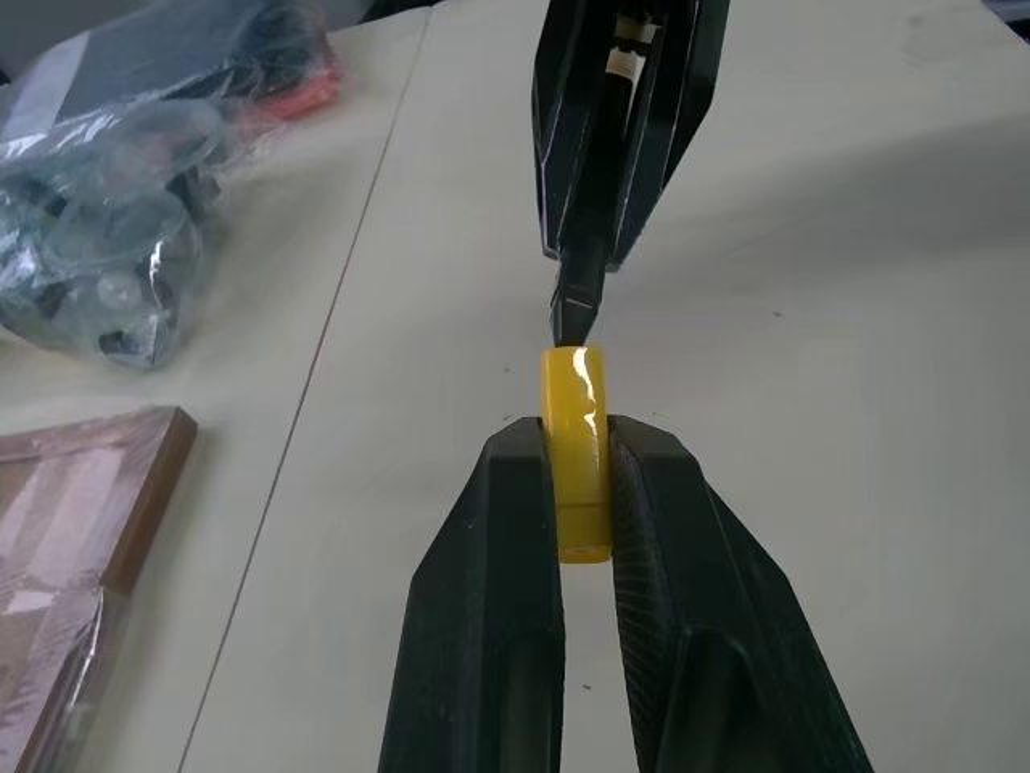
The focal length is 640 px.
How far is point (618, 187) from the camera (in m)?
0.127
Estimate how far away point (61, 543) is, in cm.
26.3
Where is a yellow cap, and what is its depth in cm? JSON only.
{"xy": [570, 369], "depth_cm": 10.0}
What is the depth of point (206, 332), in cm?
35.0
